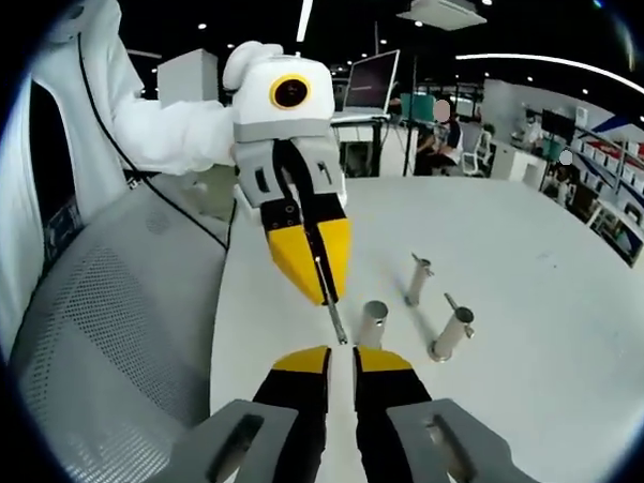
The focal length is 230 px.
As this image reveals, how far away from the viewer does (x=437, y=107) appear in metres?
1.68

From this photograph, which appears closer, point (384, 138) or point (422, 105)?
point (422, 105)

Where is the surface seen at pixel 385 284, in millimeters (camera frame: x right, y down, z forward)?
(81, 55, 280)

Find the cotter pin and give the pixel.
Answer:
(337, 318)

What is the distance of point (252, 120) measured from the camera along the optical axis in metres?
0.14

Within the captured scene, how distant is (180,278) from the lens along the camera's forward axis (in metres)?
0.24

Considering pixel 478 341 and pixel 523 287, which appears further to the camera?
pixel 523 287

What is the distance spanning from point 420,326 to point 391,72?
28.69 inches

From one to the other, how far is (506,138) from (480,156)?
1.82 meters

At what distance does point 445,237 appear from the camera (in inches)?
14.40

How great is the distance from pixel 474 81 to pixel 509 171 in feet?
9.75

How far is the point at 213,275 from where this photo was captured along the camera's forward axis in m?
0.30

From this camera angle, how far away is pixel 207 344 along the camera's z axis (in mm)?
232

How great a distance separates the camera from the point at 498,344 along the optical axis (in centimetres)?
18.1

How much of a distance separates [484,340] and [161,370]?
347 millimetres

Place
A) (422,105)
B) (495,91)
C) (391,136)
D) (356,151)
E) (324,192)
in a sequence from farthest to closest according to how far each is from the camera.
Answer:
(495,91) → (356,151) → (391,136) → (422,105) → (324,192)

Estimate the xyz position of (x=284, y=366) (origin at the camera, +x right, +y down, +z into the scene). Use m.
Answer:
(-0.016, 0.053, 0.084)

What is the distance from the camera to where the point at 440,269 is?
29.7cm

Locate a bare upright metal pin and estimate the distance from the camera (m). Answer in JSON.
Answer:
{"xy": [372, 322], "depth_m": 0.166}
